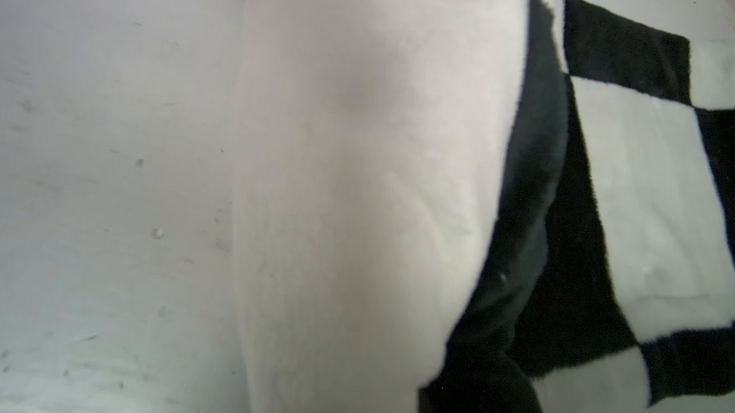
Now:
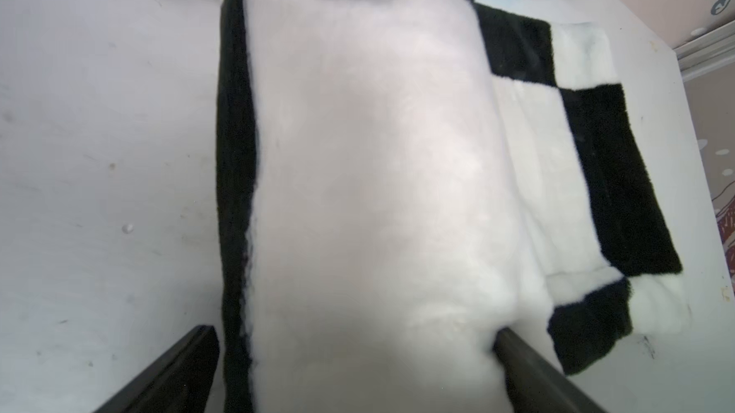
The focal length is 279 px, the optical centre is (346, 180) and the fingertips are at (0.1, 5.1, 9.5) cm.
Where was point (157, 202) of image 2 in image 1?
[189, 204]
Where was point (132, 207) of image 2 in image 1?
[162, 209]
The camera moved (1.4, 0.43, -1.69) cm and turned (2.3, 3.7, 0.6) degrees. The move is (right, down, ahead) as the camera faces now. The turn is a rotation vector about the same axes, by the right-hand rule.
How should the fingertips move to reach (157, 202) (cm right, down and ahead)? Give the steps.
Match in image 1: (189, 204)
Lens distortion: small
With the camera's turn undone = (189, 204) rotated by (-2.3, -3.7, -0.6) degrees = (164, 218)
Shift in y = 218 - 202 = 16 px
Pixels from centre = 218 - 180 = 38 px
Depth = (focal length × move down - pixels from centre × move ahead) / shift = (279 × 0.43 - 38 × (-1.69)) / 16 = (119.97 - (-64.22)) / 16 = 184.19 / 16 = 11.5 cm
Right of the camera = (x - centre x) × depth / focal length = (157 - 346) × 11.5 / 279 = -7.8 cm
Down from the camera = (y - centre y) × depth / focal length = (202 - 180) × 11.5 / 279 = 0.9 cm
From the fingertips = (right, down, depth) - fingertips = (-7.8, 0.9, 11.5) - (0.1, 5.1, 9.5) = (-7.9, -4.2, 2.0) cm
Between the fingers? no
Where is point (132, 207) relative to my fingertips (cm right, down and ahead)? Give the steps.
Match in image 1: (162, 209)
Lens distortion: small
With the camera's turn undone = (162, 209) rotated by (-2.3, -3.7, -0.6) degrees = (134, 224)
Shift in y = 224 - 207 = 17 px
Pixels from centre = 224 - 180 = 44 px
Depth = (focal length × move down - pixels from centre × move ahead) / shift = (279 × 0.43 - 44 × (-1.69)) / 17 = (119.97 - (-74.36)) / 17 = 194.33 / 17 = 11.4 cm
Right of the camera = (x - centre x) × depth / focal length = (132 - 346) × 11.4 / 279 = -8.7 cm
Down from the camera = (y - centre y) × depth / focal length = (207 - 180) × 11.4 / 279 = 1.1 cm
From the fingertips = (right, down, depth) - fingertips = (-8.7, 1.1, 11.4) - (0.1, 5.1, 9.5) = (-8.8, -4.0, 1.9) cm
Between the fingers? no
